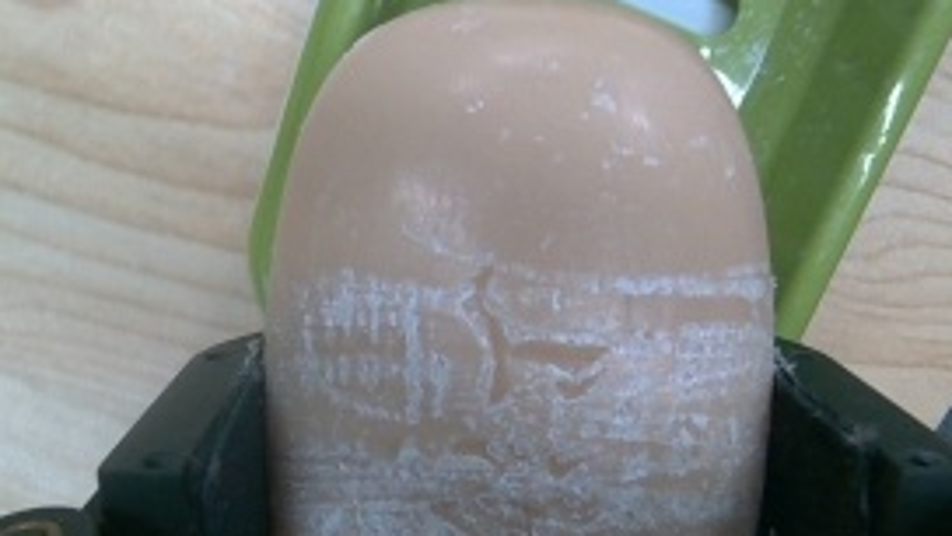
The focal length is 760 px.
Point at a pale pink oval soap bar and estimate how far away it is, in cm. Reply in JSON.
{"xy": [516, 380], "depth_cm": 7.0}
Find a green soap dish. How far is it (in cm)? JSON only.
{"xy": [845, 103], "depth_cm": 13.4}
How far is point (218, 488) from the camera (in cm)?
7.0
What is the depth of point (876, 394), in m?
0.081
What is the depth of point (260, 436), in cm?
8.4
